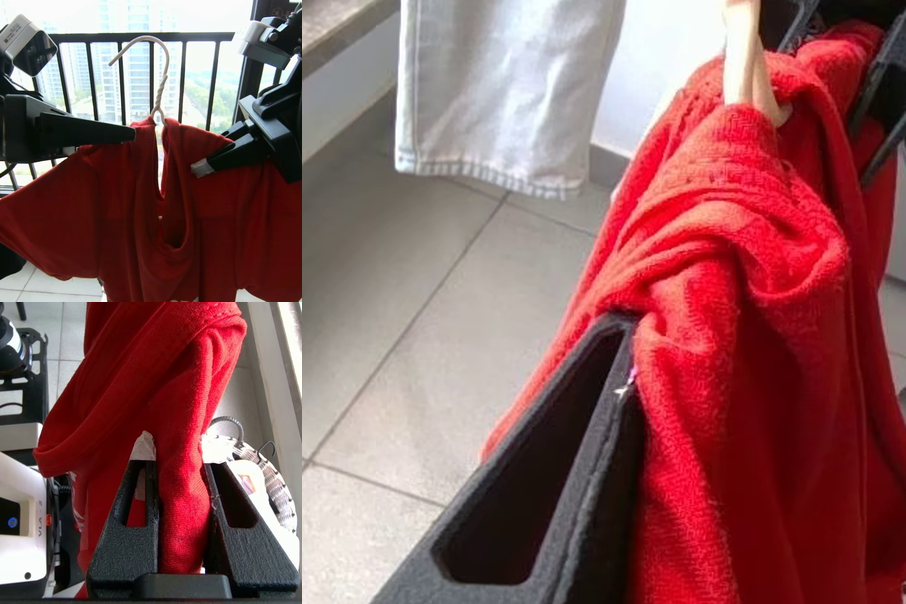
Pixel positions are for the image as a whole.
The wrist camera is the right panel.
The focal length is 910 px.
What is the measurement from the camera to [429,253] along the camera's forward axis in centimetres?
151.1

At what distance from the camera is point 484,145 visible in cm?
98.4

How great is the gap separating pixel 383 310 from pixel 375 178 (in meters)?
0.30

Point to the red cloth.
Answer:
(754, 434)

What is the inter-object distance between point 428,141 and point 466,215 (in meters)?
0.63

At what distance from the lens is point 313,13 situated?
1.42 m

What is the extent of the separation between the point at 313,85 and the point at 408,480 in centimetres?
58.8

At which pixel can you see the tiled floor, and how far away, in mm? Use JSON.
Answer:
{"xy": [350, 334], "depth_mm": 1346}

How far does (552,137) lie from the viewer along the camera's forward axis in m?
0.95

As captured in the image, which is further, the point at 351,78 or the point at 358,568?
the point at 351,78

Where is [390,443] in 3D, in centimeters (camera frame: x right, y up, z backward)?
(-25.8, -17.9, -122.7)

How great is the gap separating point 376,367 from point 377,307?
0.12m

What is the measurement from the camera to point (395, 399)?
1.28 m

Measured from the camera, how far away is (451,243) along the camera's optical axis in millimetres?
1540

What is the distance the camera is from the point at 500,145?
97.8 centimetres

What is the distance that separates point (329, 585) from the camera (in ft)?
3.52

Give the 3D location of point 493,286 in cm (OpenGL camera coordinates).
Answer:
(-15.9, 2.2, -148.8)
